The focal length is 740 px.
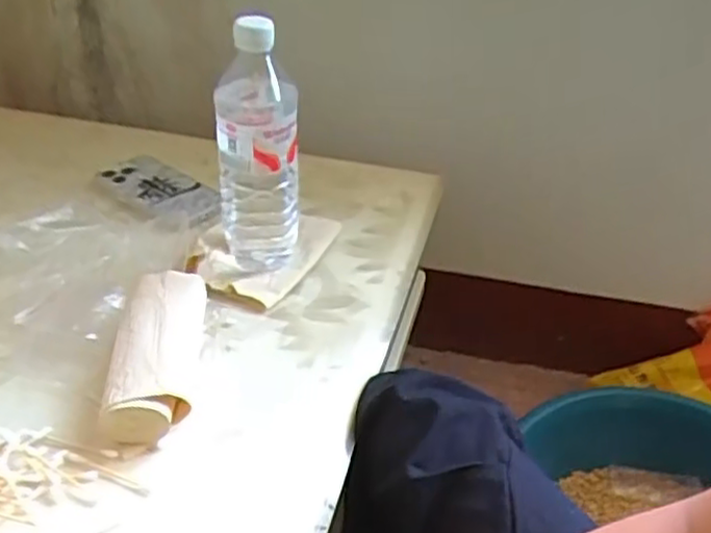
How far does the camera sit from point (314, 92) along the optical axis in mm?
906

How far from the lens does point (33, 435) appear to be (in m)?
0.52

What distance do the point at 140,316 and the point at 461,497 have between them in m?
0.27

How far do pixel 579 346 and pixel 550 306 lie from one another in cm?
8.7

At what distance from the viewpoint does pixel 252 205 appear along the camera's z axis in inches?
24.96

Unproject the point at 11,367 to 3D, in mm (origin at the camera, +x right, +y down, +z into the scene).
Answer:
(-260, 77, 569)

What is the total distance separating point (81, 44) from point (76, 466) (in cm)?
70.9

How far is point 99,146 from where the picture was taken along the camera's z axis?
31.51 inches

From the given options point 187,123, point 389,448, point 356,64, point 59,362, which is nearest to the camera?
point 389,448

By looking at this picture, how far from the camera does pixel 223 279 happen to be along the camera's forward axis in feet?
2.13

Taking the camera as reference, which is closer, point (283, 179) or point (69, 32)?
point (283, 179)

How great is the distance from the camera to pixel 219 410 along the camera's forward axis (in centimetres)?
53.8

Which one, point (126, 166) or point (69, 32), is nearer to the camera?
point (126, 166)

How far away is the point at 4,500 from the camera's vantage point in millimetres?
475

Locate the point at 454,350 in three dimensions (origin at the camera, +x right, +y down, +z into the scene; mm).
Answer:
(145, 123, 1086)

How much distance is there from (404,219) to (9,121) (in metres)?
0.46

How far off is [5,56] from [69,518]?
32.47 inches

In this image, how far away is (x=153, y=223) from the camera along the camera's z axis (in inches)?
28.17

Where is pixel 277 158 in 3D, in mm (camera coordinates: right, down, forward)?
(-63, -87, 601)

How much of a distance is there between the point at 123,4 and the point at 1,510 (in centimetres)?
68.9

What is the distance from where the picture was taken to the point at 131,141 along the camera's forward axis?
0.81 meters

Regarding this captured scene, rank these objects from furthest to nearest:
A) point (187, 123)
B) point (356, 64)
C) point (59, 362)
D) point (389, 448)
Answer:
point (187, 123) > point (356, 64) > point (59, 362) > point (389, 448)

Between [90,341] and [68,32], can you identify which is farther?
[68,32]
